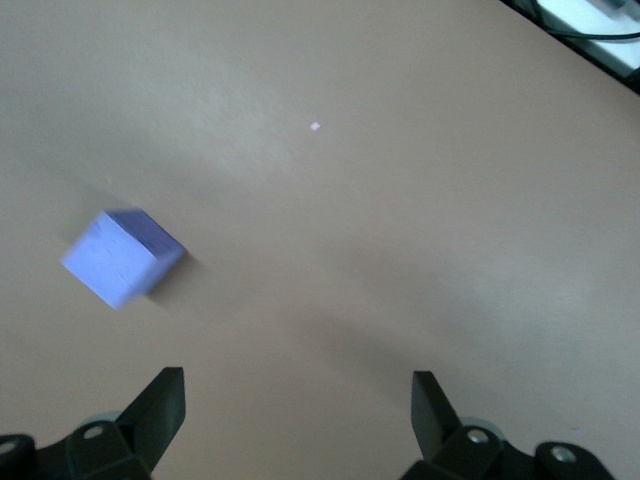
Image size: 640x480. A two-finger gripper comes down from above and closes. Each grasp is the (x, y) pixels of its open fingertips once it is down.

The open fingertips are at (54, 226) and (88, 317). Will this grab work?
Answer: No

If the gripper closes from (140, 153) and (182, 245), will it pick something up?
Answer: No

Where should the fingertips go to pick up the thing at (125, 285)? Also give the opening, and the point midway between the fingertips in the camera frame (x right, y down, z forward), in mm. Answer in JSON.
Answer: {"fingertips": [[116, 203], [153, 295]], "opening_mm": 89, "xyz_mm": [-173, 5, 355]}

